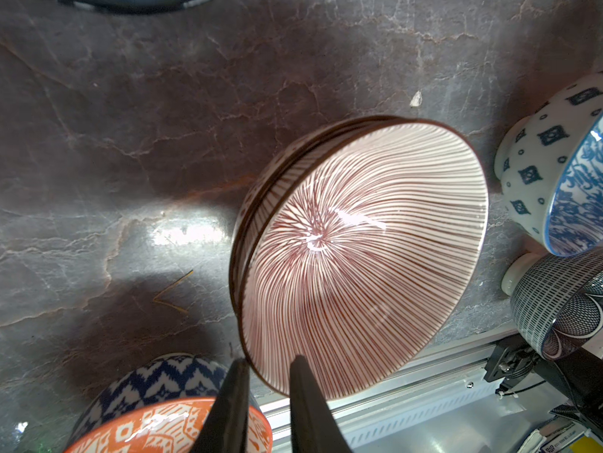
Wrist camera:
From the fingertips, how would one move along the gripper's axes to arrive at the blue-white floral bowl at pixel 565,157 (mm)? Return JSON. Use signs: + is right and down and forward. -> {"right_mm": 161, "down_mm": -56, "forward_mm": 77}
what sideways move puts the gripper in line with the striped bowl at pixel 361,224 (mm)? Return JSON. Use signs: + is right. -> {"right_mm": 50}
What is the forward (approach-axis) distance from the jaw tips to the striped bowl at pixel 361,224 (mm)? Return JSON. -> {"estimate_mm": 62}
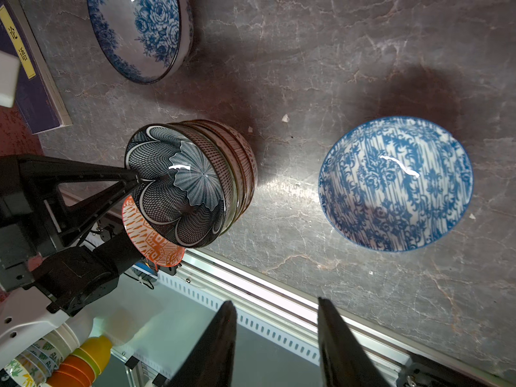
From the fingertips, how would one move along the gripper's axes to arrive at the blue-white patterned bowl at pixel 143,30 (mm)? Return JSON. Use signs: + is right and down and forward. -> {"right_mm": -159, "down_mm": -131, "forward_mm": 247}
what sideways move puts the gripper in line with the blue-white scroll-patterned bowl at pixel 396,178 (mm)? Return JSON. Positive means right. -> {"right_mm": 126}
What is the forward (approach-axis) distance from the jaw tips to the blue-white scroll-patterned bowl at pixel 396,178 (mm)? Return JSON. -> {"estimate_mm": 145}
